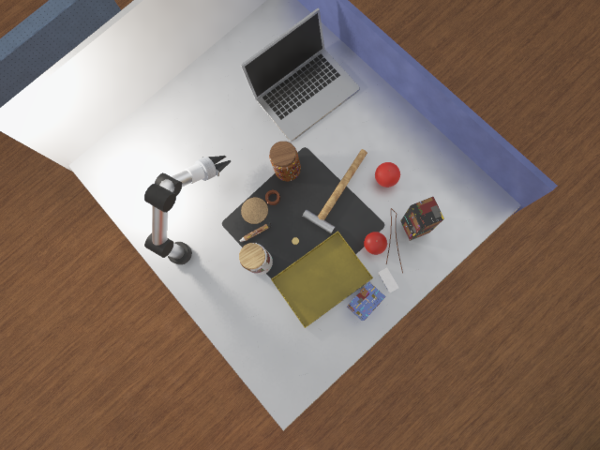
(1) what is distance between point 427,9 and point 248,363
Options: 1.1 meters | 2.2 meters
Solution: 2.2 meters
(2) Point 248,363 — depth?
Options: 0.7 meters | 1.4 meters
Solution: 1.4 meters
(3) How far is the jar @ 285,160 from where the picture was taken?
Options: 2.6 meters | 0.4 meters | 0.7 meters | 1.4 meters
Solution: 1.4 meters
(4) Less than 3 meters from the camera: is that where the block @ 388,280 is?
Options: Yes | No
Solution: Yes
